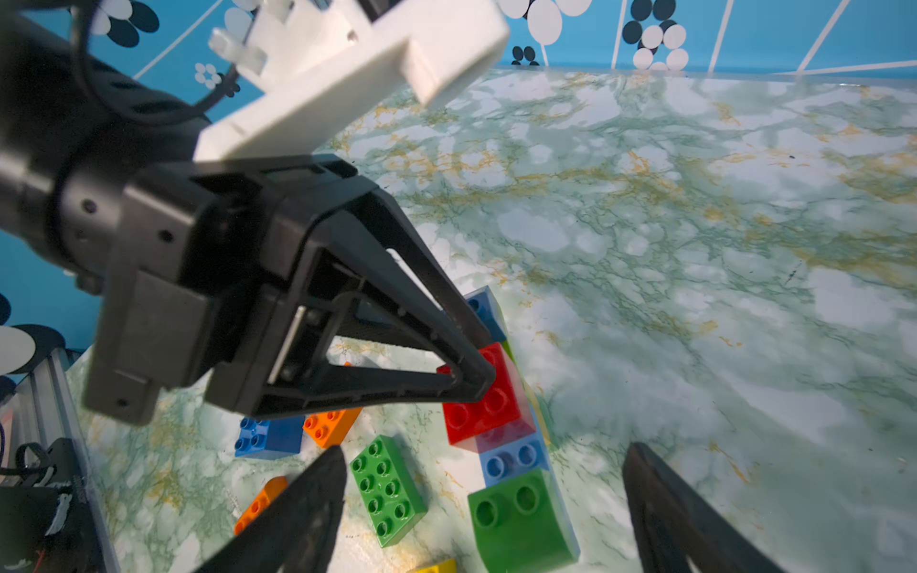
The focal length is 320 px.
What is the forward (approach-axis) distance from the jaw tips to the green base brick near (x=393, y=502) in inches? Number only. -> 3.0
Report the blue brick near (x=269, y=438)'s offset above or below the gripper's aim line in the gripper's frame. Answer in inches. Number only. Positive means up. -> -5.7
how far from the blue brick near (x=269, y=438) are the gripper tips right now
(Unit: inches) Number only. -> 10.2
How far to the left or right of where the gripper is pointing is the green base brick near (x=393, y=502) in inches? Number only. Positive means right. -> -2.4
